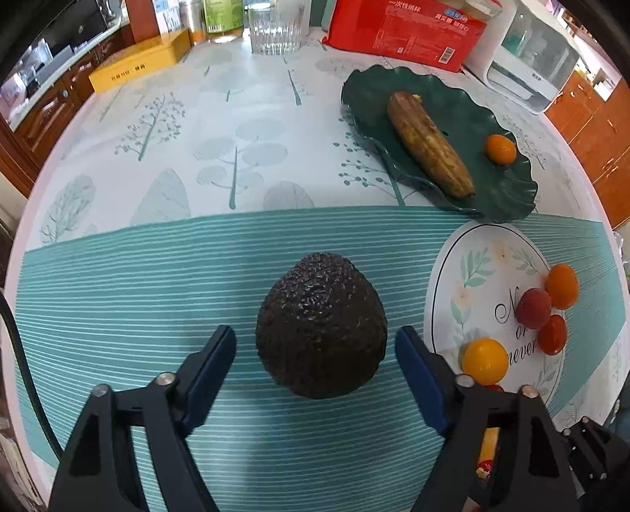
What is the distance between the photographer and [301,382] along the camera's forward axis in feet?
0.294

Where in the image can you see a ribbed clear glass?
(275, 28)

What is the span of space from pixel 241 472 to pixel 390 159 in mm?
235

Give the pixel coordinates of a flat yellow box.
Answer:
[141, 64]

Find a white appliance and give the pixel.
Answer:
(533, 62)

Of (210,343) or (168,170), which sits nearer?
(210,343)

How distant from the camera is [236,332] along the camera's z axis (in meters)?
0.138

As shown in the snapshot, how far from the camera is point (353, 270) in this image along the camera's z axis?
0.110 metres

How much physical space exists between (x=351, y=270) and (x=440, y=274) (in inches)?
3.76

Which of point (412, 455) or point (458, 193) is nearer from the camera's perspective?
point (412, 455)

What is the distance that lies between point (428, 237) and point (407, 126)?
0.098 meters

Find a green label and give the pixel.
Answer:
(222, 11)

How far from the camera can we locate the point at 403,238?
0.173 metres

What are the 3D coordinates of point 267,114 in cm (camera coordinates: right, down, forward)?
(-4.6, -13.9, 21.5)

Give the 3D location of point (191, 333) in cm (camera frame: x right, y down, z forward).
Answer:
(-7.5, 4.7, 13.4)

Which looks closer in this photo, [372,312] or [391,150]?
[372,312]

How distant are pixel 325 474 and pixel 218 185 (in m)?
0.215

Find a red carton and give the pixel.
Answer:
[407, 24]

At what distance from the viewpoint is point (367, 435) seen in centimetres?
12.0

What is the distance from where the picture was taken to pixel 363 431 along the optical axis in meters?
0.121

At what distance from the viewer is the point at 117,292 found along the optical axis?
0.136 meters

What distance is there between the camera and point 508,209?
18.0 cm
